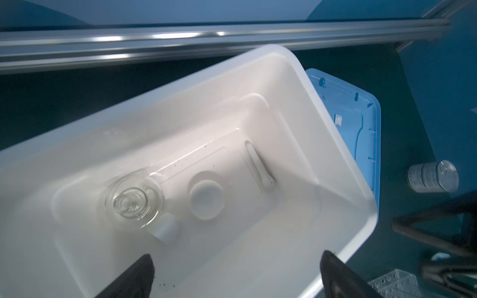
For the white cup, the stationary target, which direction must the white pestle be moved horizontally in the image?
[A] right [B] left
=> B
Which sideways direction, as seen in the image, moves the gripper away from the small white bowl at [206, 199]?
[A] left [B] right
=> B
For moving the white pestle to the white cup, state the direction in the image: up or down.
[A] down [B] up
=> A
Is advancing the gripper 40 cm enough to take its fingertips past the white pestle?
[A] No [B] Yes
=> B
